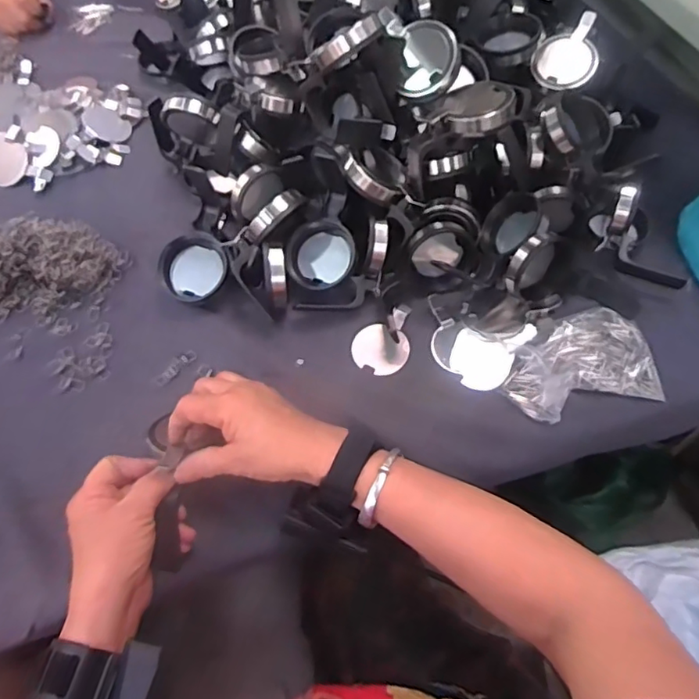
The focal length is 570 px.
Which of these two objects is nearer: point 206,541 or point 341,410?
point 206,541

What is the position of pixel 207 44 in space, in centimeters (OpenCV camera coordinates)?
(-17.0, -36.7, 68.8)

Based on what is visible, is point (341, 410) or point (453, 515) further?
point (341, 410)

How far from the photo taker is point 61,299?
0.58 m

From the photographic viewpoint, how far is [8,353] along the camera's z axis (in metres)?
0.56

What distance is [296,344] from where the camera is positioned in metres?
0.57

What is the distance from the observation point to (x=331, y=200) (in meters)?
0.57

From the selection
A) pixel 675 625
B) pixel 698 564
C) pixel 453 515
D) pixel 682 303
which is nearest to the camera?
pixel 453 515

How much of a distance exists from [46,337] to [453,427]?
409 mm

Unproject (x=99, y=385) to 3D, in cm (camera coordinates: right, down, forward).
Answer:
(-23.5, 3.3, 53.9)

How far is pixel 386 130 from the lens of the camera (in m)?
0.56

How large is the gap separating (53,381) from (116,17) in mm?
639

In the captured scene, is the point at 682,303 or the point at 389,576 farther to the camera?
the point at 682,303

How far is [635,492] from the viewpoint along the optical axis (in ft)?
2.67

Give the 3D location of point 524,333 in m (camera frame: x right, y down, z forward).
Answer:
(0.169, -0.015, 0.550)

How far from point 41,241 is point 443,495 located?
1.524ft

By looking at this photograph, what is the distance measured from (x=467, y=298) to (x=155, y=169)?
42.0 centimetres

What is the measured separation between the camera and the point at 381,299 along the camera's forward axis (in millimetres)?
578

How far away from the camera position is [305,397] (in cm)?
54.6

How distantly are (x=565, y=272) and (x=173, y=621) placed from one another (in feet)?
2.40

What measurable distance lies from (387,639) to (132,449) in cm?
28.2

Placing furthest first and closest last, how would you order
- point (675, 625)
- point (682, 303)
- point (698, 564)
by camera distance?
point (682, 303) → point (698, 564) → point (675, 625)

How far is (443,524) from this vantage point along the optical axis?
1.289 feet
